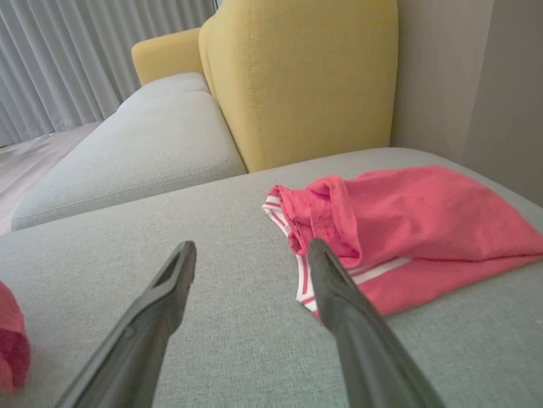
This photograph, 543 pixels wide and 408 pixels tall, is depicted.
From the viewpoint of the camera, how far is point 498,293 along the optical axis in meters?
0.217

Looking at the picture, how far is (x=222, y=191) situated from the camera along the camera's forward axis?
419mm

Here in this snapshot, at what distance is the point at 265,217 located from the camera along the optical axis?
1.092 feet

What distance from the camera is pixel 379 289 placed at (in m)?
0.213

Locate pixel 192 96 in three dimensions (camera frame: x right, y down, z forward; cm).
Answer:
(-38.5, -52.1, 136.0)

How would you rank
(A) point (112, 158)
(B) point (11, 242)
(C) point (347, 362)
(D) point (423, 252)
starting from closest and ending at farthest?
(C) point (347, 362)
(D) point (423, 252)
(B) point (11, 242)
(A) point (112, 158)

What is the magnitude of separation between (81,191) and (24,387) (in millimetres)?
506

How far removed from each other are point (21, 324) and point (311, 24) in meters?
0.553

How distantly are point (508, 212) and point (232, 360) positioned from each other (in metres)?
0.275

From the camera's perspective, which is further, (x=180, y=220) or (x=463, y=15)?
(x=463, y=15)

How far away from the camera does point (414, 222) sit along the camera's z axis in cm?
23.4

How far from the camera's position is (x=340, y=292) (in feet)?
0.267

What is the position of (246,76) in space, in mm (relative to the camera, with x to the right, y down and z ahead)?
(-47, -234, 529)

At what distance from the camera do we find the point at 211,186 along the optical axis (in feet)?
1.459

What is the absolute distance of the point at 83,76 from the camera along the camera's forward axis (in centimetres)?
315.3

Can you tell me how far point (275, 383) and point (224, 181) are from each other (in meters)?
0.337

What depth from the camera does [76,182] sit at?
620 mm

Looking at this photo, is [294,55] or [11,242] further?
[294,55]

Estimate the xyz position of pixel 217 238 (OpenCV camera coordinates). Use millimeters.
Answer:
(-61, 39, 307)

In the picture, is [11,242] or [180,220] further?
[11,242]

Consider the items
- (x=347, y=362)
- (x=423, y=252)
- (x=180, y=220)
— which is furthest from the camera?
(x=180, y=220)

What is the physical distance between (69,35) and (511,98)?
3.973 metres

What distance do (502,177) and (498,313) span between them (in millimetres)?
448
